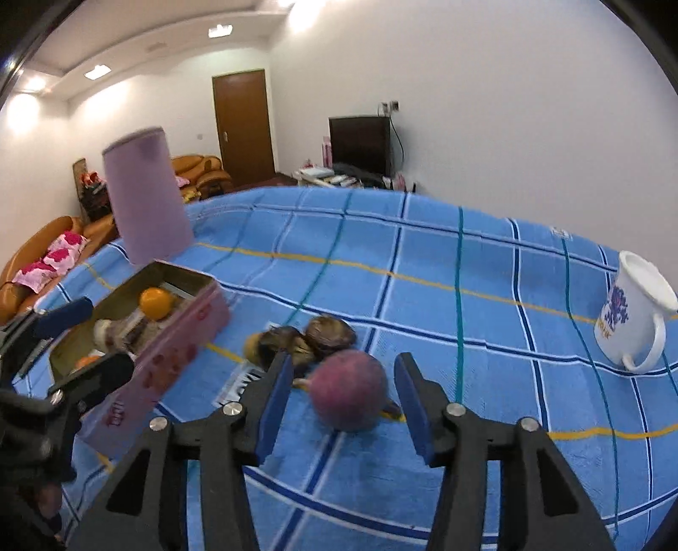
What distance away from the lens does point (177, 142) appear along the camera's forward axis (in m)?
2.96

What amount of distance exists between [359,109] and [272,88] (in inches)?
101.88

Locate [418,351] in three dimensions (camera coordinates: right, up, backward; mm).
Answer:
(63, -49, -204)

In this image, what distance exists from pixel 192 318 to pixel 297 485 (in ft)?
0.52

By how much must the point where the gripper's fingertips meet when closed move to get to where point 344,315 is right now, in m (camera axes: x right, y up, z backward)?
(0.001, 0.014, -0.114)

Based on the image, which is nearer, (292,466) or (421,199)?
(292,466)

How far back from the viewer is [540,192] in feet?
2.85

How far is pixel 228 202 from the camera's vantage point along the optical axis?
1.374 feet

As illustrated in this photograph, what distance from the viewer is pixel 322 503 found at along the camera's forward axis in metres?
0.11

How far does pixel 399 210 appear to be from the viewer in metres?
0.33

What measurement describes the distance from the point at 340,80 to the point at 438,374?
2.52 meters

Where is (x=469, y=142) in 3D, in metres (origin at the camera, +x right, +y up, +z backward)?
(0.681, 0.802, -1.104)

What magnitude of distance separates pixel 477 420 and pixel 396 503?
0.310 ft

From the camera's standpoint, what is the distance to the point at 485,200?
1.18 metres

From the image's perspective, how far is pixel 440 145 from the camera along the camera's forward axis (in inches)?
50.45

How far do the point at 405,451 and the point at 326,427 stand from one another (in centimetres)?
5.4

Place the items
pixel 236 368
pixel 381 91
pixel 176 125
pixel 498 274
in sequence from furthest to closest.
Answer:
1. pixel 176 125
2. pixel 381 91
3. pixel 498 274
4. pixel 236 368

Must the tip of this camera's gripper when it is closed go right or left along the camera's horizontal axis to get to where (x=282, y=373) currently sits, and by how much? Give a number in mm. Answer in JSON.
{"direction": "left", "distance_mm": 25}

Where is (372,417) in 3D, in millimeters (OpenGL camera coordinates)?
(18, -74, -141)

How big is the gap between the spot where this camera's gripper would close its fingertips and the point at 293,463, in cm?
7.7

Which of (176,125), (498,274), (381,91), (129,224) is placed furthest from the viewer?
(176,125)

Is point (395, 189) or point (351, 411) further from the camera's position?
point (395, 189)

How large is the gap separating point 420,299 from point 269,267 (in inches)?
7.30

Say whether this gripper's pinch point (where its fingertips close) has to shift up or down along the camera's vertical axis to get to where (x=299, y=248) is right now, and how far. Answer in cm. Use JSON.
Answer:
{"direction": "up", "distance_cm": 9.3}

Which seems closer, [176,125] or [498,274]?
[498,274]

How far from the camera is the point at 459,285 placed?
272 millimetres

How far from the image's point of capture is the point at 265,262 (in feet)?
1.08
